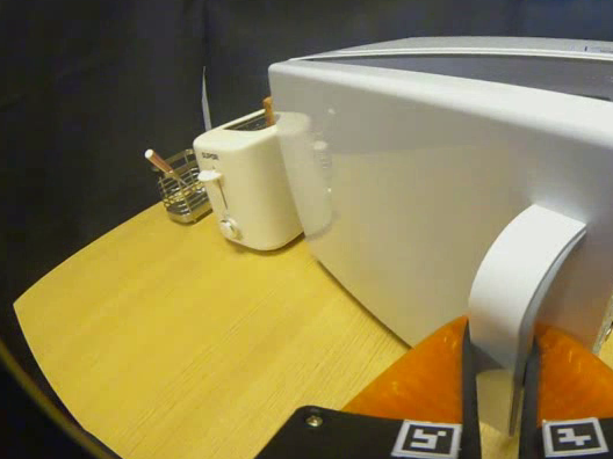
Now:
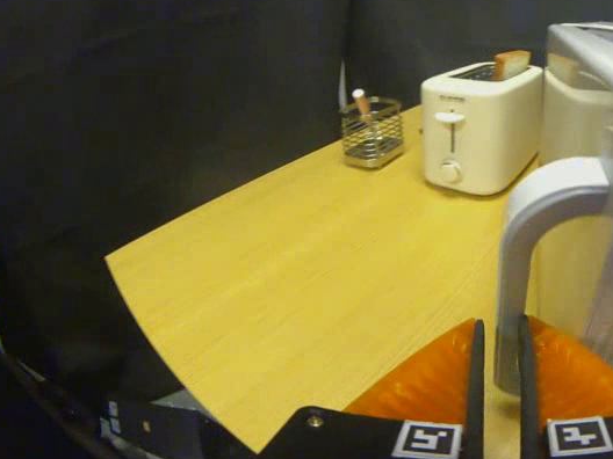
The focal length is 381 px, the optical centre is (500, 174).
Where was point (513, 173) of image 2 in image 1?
[291, 226]
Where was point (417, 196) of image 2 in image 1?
[214, 252]
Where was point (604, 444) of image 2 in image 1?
on the gripper
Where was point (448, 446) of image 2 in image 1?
on the gripper
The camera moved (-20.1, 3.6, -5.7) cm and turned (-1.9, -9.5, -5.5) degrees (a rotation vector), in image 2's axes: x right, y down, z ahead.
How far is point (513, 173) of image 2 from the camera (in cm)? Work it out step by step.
Match in image 1: (291, 226)
Lens distortion: too large to triangulate
Depth by eye: about 50.5 cm
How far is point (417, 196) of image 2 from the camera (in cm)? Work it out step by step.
Match in image 1: (214, 252)
Lens distortion: too large to triangulate
Depth by eye: about 49.9 cm
